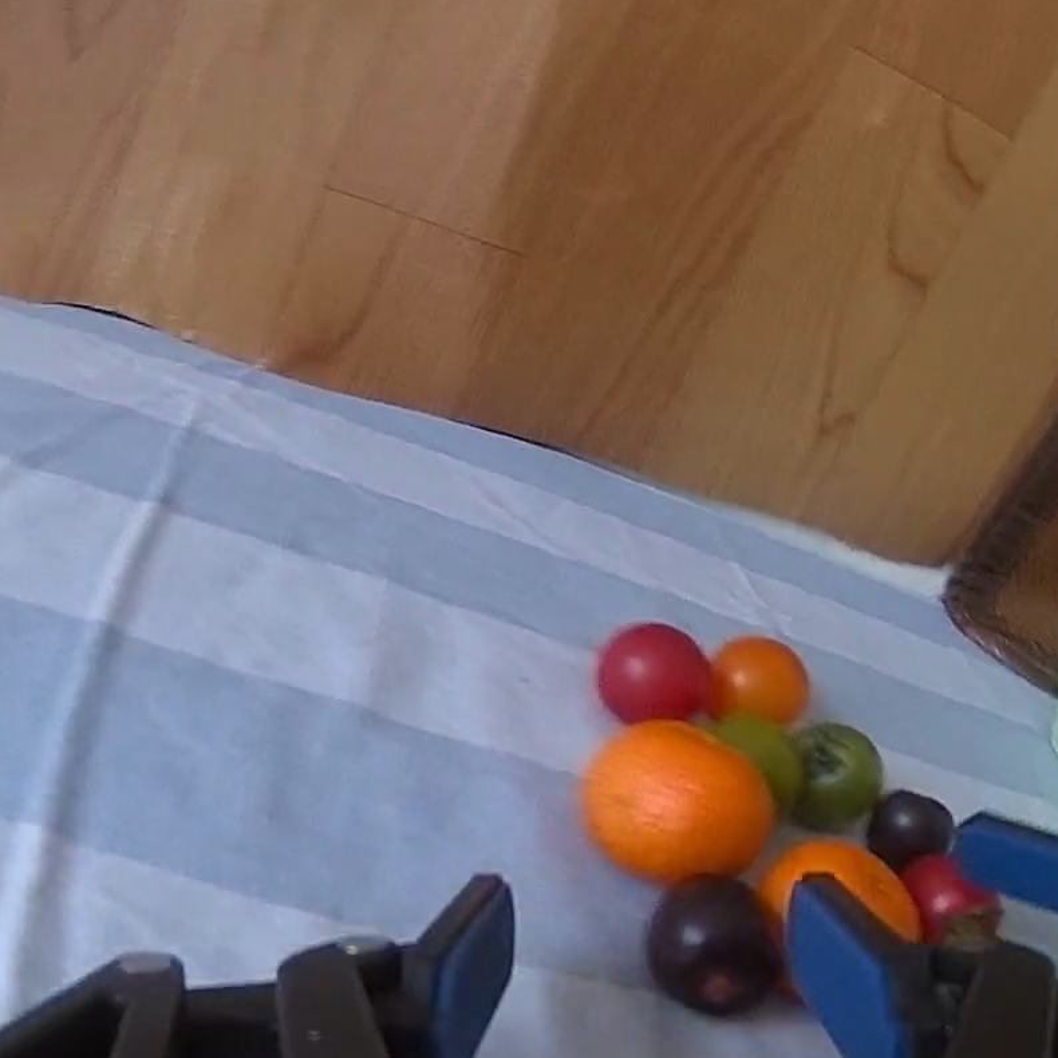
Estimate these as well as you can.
Q: Looking through the back of a transparency of this image, is the green fruit @ 845,781 on the left or right of the orange @ 675,805?
A: left
Q: Suppose the green fruit @ 845,781 gets towed away from the orange @ 675,805. Which side of the green fruit @ 845,781 is at the back, right or left?
A: left
